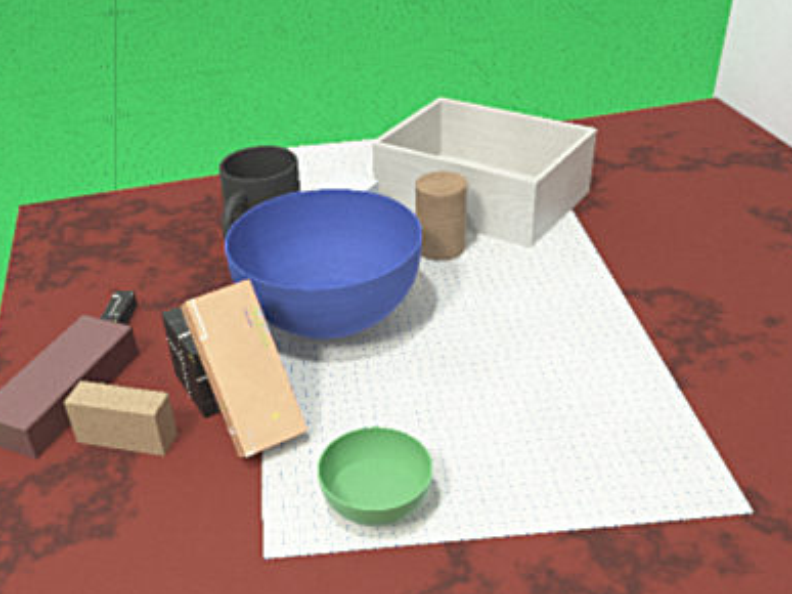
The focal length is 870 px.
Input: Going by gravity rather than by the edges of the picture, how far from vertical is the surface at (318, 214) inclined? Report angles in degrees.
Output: 9°
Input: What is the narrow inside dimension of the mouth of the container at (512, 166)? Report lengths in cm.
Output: 11 cm
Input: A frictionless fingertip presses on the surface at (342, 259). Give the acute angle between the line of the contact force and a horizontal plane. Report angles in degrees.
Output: 45°
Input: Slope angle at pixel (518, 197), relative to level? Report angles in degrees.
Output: 90°
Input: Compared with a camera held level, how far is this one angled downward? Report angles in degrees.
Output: 34°
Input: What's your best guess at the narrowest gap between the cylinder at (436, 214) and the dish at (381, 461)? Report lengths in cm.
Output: 24 cm
